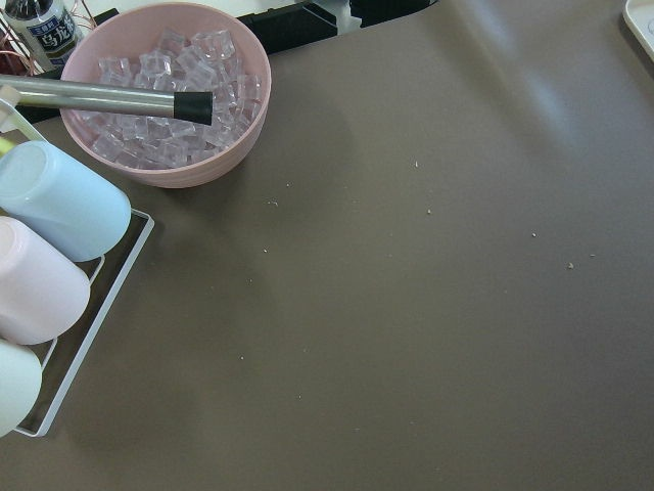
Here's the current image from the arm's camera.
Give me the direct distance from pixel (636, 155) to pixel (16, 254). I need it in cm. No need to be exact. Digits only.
62

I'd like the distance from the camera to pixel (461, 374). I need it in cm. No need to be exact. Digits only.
45

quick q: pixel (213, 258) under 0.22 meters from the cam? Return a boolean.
False

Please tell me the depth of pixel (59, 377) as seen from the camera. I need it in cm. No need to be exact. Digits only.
44

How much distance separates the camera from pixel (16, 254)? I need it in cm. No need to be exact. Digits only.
32

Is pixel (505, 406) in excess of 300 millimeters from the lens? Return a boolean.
True

